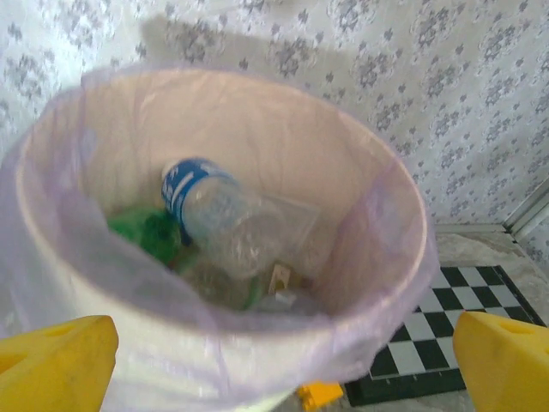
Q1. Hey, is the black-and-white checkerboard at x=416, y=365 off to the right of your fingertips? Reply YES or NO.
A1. YES

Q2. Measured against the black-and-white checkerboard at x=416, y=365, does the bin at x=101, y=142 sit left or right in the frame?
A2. Left

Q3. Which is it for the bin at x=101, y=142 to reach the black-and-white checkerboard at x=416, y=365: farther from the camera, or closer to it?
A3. Farther

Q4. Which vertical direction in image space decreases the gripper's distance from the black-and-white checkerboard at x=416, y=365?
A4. Down

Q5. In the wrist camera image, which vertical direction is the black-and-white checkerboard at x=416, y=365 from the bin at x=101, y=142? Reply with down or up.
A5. Down

